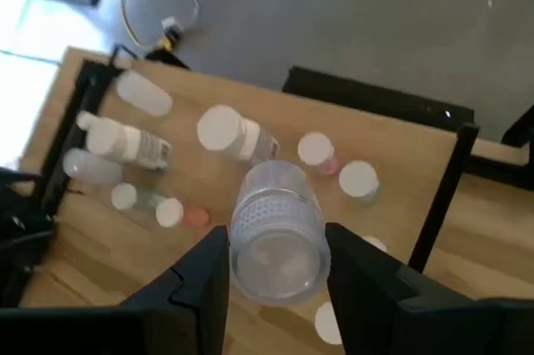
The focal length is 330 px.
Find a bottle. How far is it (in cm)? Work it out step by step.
Pixel: (232, 136)
Endpoints: (231, 156), (244, 118)
Size in pixels = √((244 - 231)² + (156 - 118)²) = 40 px
Real size ≈ 3.3 cm
Distance = focal length · real size / size in pixels = 330 · 3.3 / 40 = 27.2 cm
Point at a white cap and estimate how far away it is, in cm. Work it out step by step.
Pixel: (169, 212)
Endpoints: (169, 198), (169, 227)
Size in pixels = 227 - 198 = 29 px
Real size ≈ 2.6 cm
Distance = focal length · real size / size in pixels = 330 · 2.6 / 29 = 29.6 cm
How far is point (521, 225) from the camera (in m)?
0.36
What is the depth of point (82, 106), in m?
0.68
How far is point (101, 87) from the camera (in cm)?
66.9
